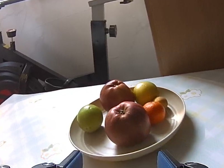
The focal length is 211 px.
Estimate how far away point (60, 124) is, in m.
0.425
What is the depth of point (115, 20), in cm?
106.2
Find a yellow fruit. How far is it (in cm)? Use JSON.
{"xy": [145, 92], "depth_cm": 36.5}
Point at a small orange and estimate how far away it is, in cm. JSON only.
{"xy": [154, 112], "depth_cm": 32.1}
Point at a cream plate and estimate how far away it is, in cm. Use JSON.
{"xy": [174, 127], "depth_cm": 28.6}
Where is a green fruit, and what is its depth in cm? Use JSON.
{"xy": [90, 118], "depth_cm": 34.2}
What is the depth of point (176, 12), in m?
0.450
